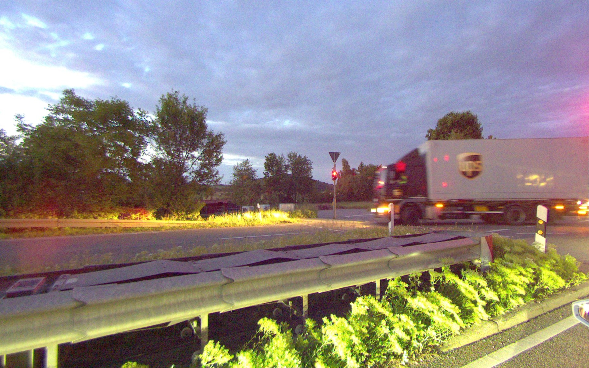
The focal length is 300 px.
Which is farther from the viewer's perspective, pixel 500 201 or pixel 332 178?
pixel 332 178

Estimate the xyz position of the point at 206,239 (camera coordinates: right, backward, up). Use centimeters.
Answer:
(-310, -1038, -174)

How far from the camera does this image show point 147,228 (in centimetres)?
1313

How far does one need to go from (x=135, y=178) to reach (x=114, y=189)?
1.22 metres

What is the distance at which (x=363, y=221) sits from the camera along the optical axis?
1745cm

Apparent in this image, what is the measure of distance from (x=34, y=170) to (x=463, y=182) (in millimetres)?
20634

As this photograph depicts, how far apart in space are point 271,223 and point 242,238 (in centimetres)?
542

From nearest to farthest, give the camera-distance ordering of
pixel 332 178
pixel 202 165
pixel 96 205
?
pixel 96 205 → pixel 202 165 → pixel 332 178

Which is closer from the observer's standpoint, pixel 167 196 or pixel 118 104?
pixel 118 104

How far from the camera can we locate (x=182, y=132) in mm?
16263

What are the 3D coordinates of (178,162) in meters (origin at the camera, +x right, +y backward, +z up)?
(-6.92, -17.68, 1.34)

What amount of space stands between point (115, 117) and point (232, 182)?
2236 inches

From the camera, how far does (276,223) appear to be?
1638cm

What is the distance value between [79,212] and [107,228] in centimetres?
385

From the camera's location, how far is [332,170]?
68.2 feet

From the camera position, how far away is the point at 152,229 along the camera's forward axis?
42.5ft

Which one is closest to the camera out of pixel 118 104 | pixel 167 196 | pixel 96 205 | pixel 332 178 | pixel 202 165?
pixel 118 104

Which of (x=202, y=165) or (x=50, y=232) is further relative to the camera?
(x=202, y=165)

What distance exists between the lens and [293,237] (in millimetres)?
10467

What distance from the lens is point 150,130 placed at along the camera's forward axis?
16075mm

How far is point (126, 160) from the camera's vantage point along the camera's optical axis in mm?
15111

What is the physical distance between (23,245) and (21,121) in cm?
937

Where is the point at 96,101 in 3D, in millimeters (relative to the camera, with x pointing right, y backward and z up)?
(-9918, -14960, 4062)
